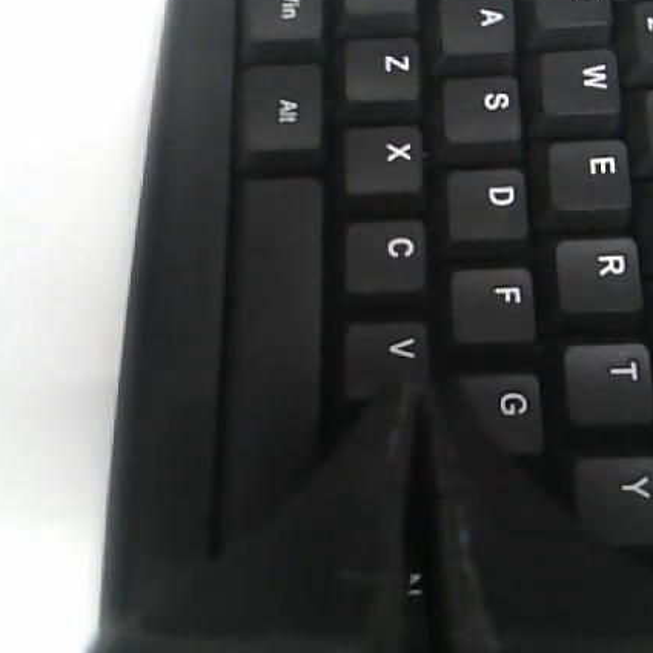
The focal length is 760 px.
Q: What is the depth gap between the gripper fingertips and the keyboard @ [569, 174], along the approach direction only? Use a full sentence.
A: Depth-wise, along the approach, the keyboard @ [569, 174] lies in front of the fingers by 38 mm.
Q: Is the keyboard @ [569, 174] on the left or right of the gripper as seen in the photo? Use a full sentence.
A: Aligning the TCP with the keyboard @ [569, 174] requires a shift to the right.
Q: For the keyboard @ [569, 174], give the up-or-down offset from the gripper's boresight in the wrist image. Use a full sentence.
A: The gripper's vertical error to the keyboard @ [569, 174], expressed in its own frame, is 40 mm up.
